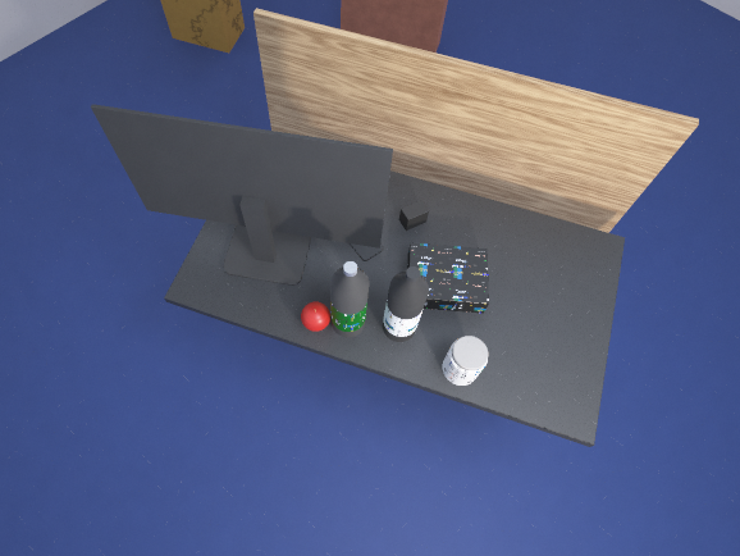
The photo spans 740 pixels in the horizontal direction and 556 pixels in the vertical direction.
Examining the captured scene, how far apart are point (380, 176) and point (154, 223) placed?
5.891 feet

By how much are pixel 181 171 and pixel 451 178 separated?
92.0 cm

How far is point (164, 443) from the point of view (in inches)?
86.14

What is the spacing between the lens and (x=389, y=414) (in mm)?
2289

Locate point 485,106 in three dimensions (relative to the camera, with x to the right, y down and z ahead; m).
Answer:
(0.313, -0.464, 1.552)

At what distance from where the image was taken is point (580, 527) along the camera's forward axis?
2145 mm

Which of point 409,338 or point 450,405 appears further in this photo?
point 450,405

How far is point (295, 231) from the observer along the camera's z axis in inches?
55.91

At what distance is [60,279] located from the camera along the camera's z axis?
2.47 meters

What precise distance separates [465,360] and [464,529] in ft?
3.59

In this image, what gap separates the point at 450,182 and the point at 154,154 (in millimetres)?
991

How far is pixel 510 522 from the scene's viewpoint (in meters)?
2.14

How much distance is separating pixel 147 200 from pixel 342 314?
574mm

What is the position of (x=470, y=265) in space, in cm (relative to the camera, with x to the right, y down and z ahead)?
(26.3, -3.2, 150.3)

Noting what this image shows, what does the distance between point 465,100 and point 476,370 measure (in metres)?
0.73

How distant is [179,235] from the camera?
260.5 centimetres

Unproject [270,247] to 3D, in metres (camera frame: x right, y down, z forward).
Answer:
(-0.259, -0.079, 1.464)

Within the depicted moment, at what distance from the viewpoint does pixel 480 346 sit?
4.379 ft

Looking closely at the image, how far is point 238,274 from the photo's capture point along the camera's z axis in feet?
4.98
